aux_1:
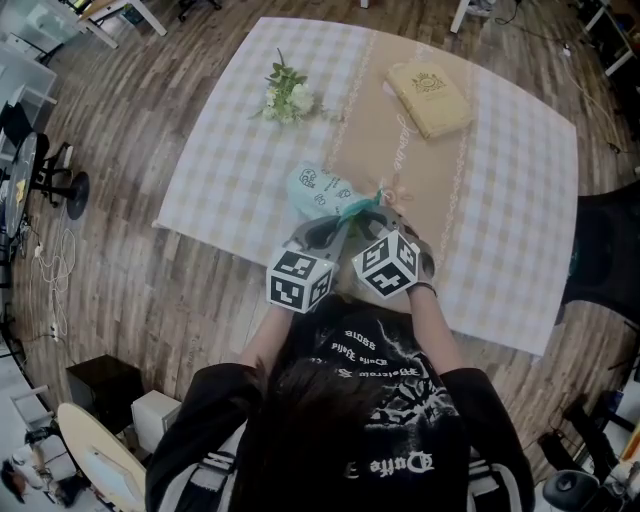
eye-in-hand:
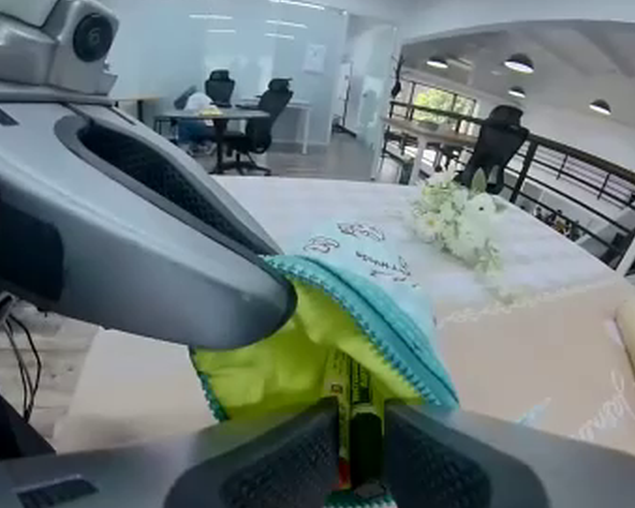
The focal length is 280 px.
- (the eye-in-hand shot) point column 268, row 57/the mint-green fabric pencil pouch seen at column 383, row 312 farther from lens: point column 268, row 57
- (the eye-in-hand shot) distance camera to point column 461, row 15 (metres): 2.9
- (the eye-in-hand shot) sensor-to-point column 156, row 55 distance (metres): 3.8
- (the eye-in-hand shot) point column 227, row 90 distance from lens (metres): 4.2
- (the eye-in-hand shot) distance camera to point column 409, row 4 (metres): 3.8
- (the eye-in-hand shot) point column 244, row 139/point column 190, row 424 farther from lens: point column 244, row 139
